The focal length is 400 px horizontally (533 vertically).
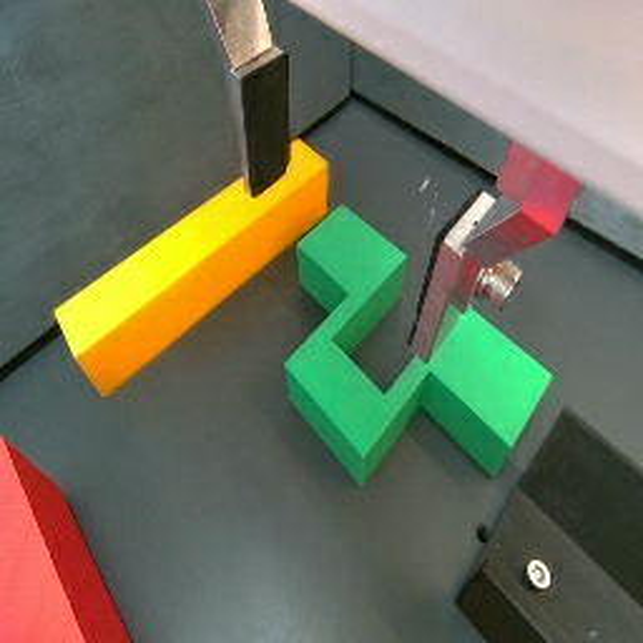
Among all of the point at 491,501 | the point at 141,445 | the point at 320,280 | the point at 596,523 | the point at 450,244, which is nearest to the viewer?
the point at 450,244

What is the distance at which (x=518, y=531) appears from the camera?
0.651 ft

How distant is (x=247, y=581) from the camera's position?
7.86 inches

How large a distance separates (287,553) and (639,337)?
250 mm

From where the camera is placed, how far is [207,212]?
0.282 metres

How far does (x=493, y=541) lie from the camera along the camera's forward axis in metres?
0.193

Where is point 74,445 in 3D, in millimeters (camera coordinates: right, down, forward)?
(-148, 56, 240)

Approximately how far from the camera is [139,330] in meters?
0.249

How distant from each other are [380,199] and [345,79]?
0.416ft

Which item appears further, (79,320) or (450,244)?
(79,320)

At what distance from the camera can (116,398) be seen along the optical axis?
255mm

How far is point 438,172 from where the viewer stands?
0.350 meters

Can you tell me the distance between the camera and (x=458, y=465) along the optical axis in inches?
8.78

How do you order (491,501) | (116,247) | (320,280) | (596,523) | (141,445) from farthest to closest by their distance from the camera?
(116,247) → (320,280) → (141,445) → (491,501) → (596,523)

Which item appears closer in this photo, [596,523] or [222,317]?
[596,523]

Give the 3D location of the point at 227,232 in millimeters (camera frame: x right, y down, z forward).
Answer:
(-60, -47, 270)

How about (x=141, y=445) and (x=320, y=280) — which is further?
(x=320, y=280)

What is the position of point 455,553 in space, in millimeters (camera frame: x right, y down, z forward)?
(73, 89, 201)

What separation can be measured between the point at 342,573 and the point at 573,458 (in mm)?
123

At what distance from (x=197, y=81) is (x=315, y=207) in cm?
12.7

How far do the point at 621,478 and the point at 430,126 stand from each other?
0.269 m

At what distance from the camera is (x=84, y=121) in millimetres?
283

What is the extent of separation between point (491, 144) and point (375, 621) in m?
0.295
